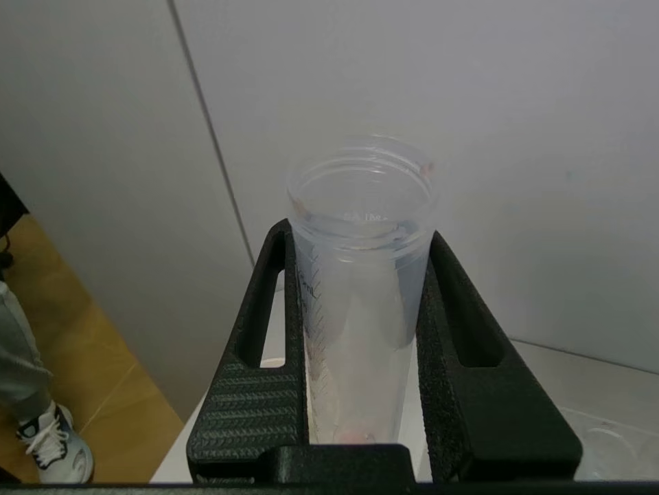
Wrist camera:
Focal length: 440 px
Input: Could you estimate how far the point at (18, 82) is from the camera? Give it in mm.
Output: 479 millimeters
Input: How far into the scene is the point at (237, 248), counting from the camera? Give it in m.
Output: 0.513 meters
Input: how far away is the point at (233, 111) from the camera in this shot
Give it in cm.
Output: 37.3 centimeters
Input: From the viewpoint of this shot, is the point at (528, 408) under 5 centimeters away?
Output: no
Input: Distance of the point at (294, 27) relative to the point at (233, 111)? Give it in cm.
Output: 9.8 centimeters
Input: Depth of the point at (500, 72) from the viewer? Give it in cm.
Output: 26.9 centimeters
